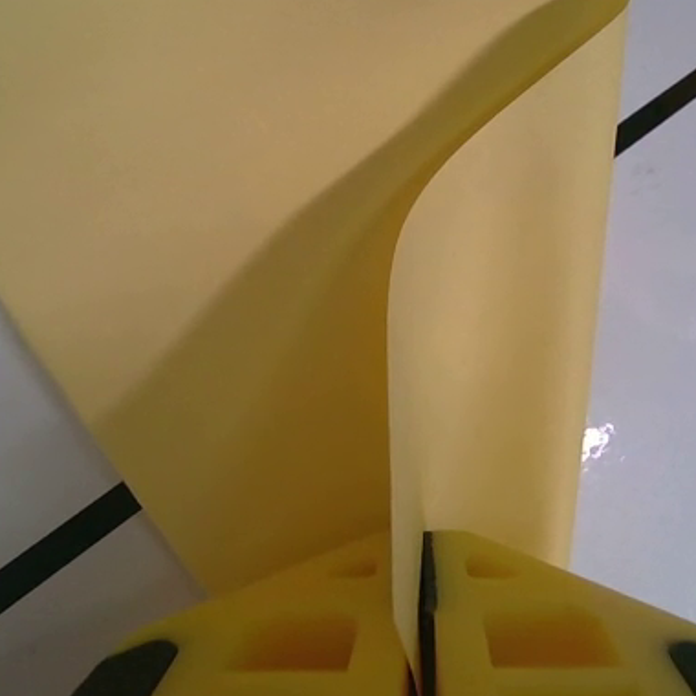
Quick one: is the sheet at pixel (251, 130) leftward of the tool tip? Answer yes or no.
yes
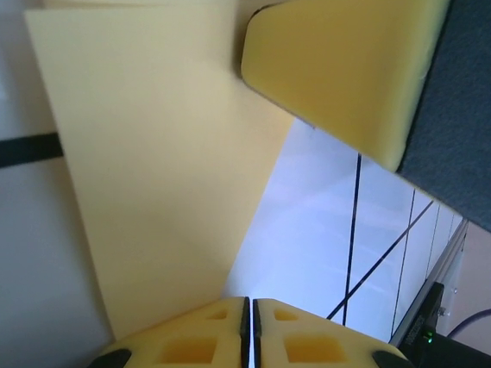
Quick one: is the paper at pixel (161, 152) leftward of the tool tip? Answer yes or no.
yes
